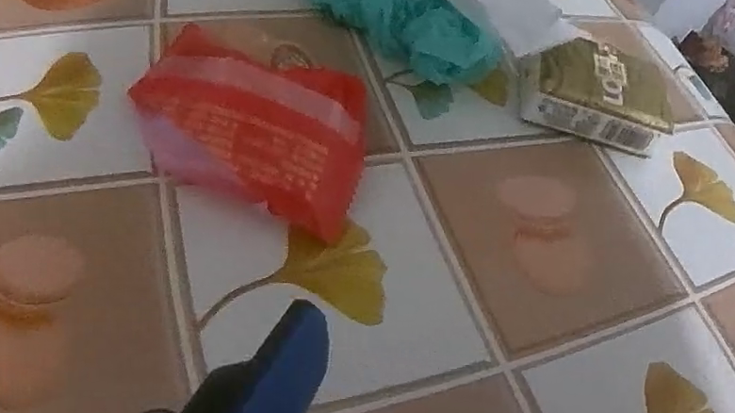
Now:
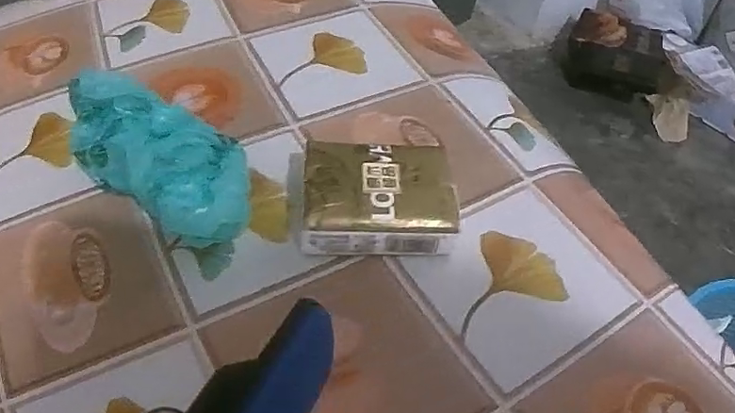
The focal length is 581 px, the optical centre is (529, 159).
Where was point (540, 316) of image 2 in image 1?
[722, 230]
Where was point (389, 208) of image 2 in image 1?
[618, 96]
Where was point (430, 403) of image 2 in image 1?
[633, 276]
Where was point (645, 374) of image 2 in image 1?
out of view
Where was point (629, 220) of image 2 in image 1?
hidden
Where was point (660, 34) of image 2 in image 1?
out of view
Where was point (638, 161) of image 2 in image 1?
hidden
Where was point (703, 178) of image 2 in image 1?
out of view
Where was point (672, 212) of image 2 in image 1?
out of view
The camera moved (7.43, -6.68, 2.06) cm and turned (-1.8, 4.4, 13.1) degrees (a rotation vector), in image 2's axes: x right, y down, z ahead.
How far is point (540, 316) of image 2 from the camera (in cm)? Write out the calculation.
Match in image 1: (722, 230)
Lens distortion: too large to triangulate
Depth ~ 26.5 cm
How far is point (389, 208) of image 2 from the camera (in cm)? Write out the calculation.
Match in image 1: (618, 96)
Lens distortion: small
Corrected for the turn = (618, 96) rotated by (1.8, -4.4, -13.1) degrees = (555, 65)
Disparity in x = 555 - 389 = 166 px
Pixels from centre = 555 - 529 = 26 px
Depth = (focal length * move right - pixels from centre * move ahead) / disparity = (581 * 7.43 - 26 * 2.06) / 166 = (4316.83 - 53.56) / 166 = 4263.27 / 166 = 25.7 cm
